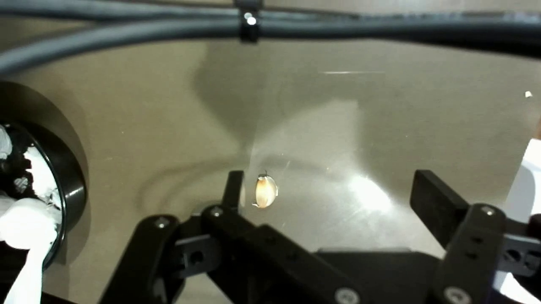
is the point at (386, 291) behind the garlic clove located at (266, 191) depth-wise No.
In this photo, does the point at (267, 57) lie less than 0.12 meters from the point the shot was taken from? No.
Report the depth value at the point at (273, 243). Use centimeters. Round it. 9 centimeters.
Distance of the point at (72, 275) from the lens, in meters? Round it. 0.36 meters.
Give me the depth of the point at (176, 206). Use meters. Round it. 0.32 meters.
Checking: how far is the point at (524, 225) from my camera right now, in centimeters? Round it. 11 centimeters.
